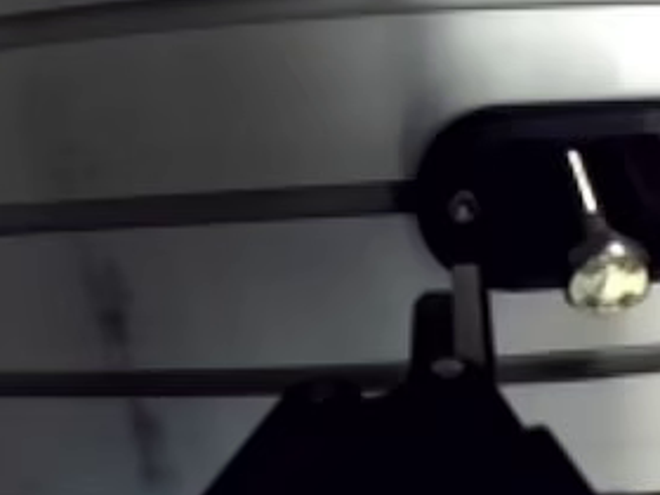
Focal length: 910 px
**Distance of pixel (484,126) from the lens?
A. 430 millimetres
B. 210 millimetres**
B. 210 millimetres

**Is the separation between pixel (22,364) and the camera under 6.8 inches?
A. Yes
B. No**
B. No

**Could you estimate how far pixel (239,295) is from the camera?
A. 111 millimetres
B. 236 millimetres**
B. 236 millimetres

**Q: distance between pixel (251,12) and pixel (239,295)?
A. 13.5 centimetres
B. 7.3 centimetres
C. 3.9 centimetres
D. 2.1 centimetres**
B. 7.3 centimetres

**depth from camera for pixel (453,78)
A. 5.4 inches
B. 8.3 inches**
B. 8.3 inches

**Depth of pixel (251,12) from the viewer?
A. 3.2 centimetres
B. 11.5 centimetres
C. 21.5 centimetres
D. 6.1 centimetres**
C. 21.5 centimetres

